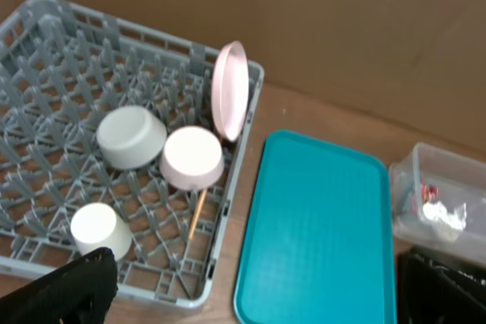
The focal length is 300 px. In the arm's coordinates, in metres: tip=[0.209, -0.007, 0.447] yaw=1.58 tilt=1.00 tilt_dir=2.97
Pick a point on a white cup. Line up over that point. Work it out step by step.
White cup: pixel (99, 228)
Spot straight below the gripper: (182, 316)
Error right in the picture ≈ -0.128 m
Error up in the picture ≈ 0.098 m
Picture right, in the arm's axes = (cos(yaw), sin(yaw)) = (cos(1.58), sin(1.58)) = (-0.009, 1.000)
Picture up, in the arm's axes = (-sin(yaw), cos(yaw)) = (-1.000, -0.009)
Move = error right · picture right + error up · picture up = -0.128 · (-0.009, 1.000) + 0.098 · (-1.000, -0.009) = (-0.097, -0.129) m
Target = tip + move = (0.209, -0.007) + (-0.097, -0.129) = (0.112, -0.136) m
Length of the move = √((-0.097)² + (-0.129)²) = 0.161 m
Lined up before the move (within 0.02 m)? 0.161 ≥ 0.02, so no
